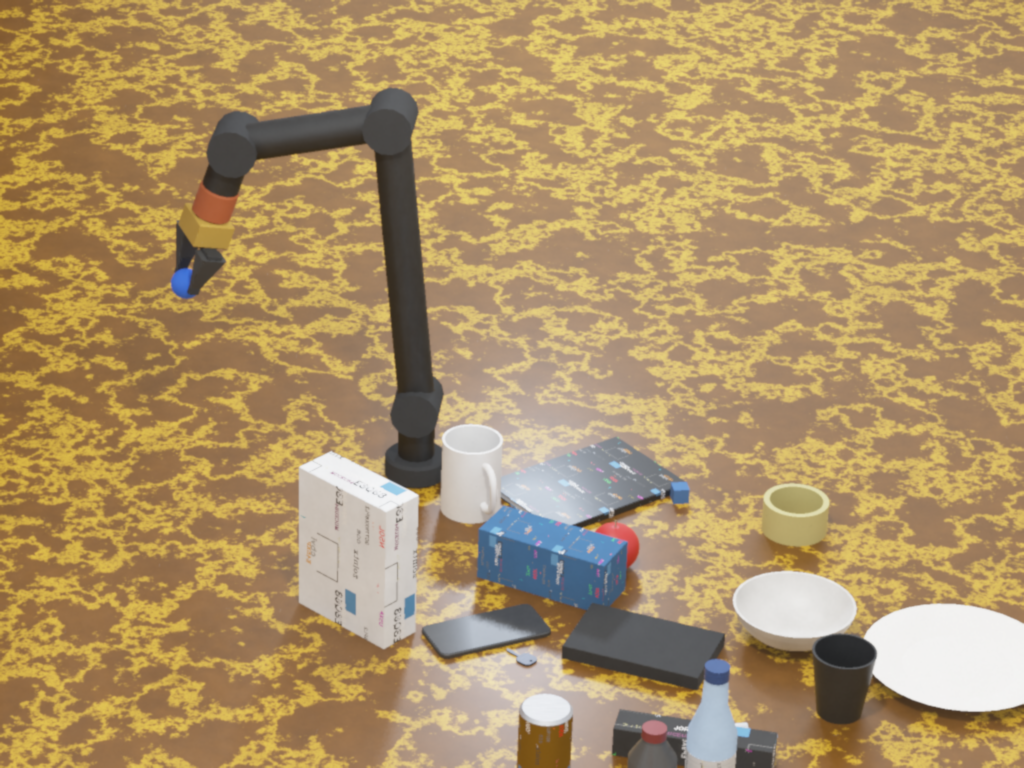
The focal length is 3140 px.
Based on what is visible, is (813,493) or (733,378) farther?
(733,378)

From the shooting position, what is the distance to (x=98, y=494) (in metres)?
4.464

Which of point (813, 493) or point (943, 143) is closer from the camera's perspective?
point (813, 493)

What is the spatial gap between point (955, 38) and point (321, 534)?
2.414 metres

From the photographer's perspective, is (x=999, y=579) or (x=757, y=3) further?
(x=757, y=3)

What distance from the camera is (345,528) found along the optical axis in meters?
4.106

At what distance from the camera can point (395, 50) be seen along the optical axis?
234.35 inches

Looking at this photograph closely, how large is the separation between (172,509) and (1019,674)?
1.204 meters

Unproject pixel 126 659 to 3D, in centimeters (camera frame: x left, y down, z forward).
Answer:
(50.3, 35.9, 409.5)

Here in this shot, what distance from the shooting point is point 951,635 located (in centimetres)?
420.5

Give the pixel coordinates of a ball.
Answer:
(181, 283)

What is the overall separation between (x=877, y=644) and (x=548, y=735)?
1.894 feet

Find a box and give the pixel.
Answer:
[551,558]

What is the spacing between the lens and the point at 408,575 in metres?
4.120

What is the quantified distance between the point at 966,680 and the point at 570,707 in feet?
1.971

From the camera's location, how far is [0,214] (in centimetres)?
526.2

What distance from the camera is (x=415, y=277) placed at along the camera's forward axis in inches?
172.13

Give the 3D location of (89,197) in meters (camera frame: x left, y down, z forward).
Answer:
(0.717, -0.317, 5.332)

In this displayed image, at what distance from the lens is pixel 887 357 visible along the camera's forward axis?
4916mm
